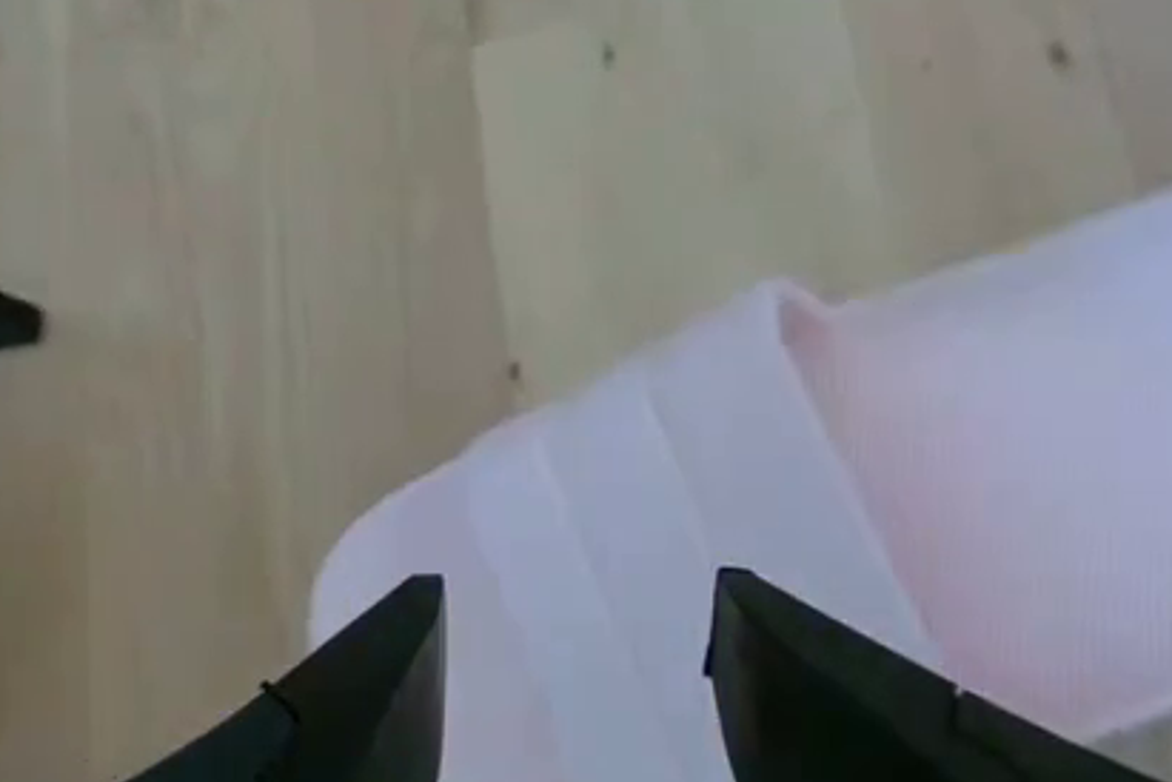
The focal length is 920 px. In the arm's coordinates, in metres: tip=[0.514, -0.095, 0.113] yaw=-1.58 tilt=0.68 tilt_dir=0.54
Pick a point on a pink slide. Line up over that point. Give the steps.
Pink slide: at (1042, 458)
Spot straight below the gripper: (670, 625)
Error right in the image ≈ 0.062 m
Error up in the image ≈ 0.029 m
Image right, in the arm's axes = (cos(yaw), sin(yaw)) = (cos(-1.58), sin(-1.58)) = (-0.009, -1.000)
Image up, in the arm's axes = (-sin(yaw), cos(yaw)) = (1.000, -0.009)
Move = error right · image right + error up · image up = 0.062 · (-0.009, -1.000) + 0.029 · (1.000, -0.009) = (0.028, -0.062) m
Goal = tip + move = (0.514, -0.095) + (0.028, -0.062) = (0.542, -0.157) m
Distance to move = √(0.028² + (-0.062)²) = 0.068 m
Already lined up (within 0.02 m)? 0.068 ≥ 0.02, so no
